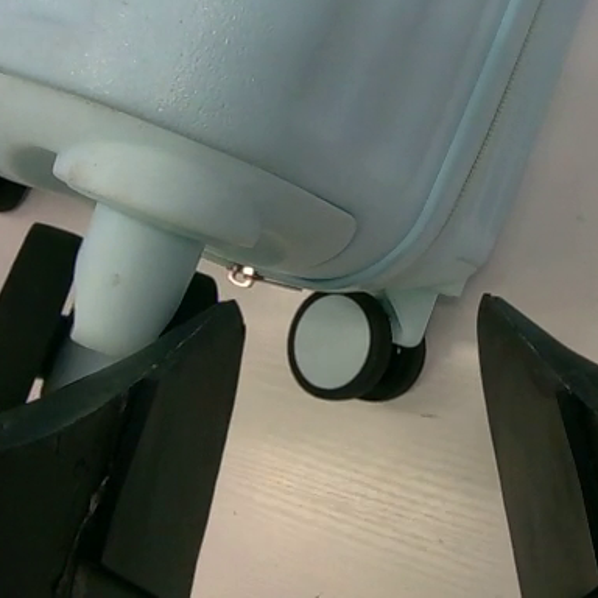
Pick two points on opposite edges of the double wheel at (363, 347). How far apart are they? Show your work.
Real span: about 6.7 cm
Edge pixels: (288, 347), (424, 347)
Span in the image = 424 - 288 = 136 px
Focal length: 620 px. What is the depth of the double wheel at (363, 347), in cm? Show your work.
Distance = focal length * real span / span in the image = 620 * 6.7 / 136 = 30.5 cm
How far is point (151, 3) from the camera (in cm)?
11.8
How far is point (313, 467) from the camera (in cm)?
33.2
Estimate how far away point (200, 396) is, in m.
0.12
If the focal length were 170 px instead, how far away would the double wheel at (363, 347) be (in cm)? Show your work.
Distance = focal length * real span / span in the image = 170 * 6.7 / 136 = 8.4 cm
